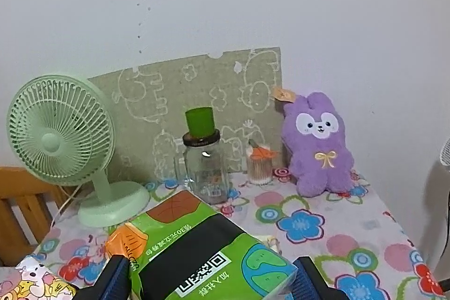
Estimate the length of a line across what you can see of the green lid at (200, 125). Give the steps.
Actual size ≈ 5.6 cm
Edges: (198, 107), (202, 137)
Size in the image = sqrt((202 - 198)^2 + (137 - 107)^2) = 30 px
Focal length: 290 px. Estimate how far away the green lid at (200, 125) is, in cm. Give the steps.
Distance = focal length * actual size / size in the image = 290 * 5.6 / 30 = 54.1 cm
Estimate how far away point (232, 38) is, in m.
0.56
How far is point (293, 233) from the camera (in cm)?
46.0
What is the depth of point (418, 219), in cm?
74.0
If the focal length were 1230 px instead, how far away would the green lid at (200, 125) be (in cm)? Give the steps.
Distance = focal length * actual size / size in the image = 1230 * 5.6 / 30 = 229.6 cm
